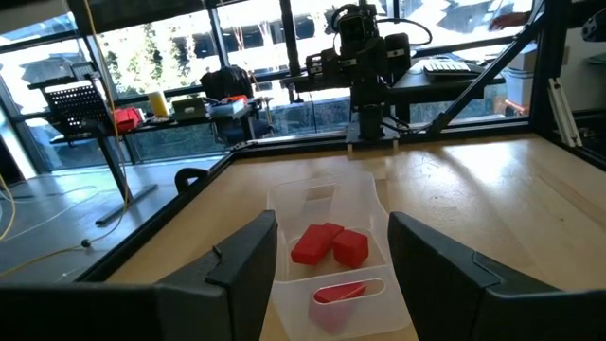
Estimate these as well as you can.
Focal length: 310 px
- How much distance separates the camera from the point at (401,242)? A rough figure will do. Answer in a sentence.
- The camera is 93mm from the point at (401,242).
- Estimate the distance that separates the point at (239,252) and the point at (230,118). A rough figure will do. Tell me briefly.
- 2098mm or so.
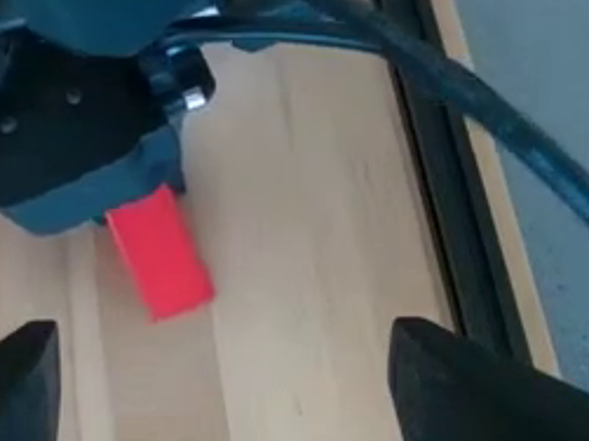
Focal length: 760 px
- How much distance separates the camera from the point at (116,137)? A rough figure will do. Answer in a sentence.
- The camera is 203mm from the point at (116,137).
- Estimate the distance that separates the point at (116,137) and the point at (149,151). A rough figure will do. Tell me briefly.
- 11mm or so.
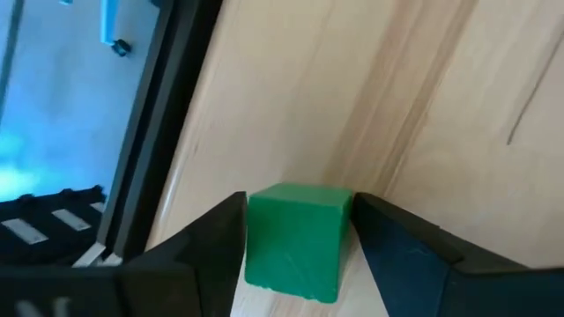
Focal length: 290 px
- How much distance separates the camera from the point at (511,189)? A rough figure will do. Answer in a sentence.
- The camera is 86mm from the point at (511,189).
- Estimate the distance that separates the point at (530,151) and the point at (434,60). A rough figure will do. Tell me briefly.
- 39mm or so.
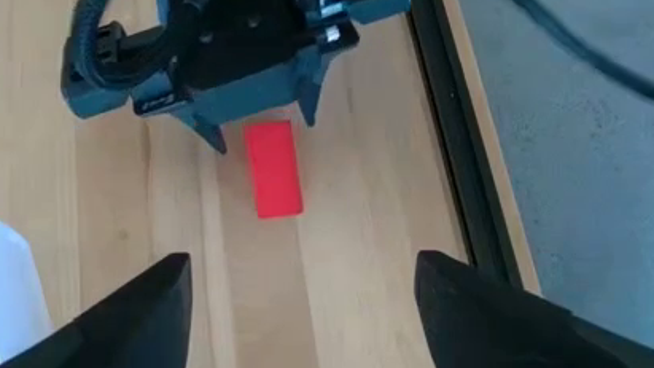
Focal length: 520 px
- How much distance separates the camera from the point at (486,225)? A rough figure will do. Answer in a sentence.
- The camera is 320mm from the point at (486,225).
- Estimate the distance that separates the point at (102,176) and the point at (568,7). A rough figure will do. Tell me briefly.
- 1347mm or so.
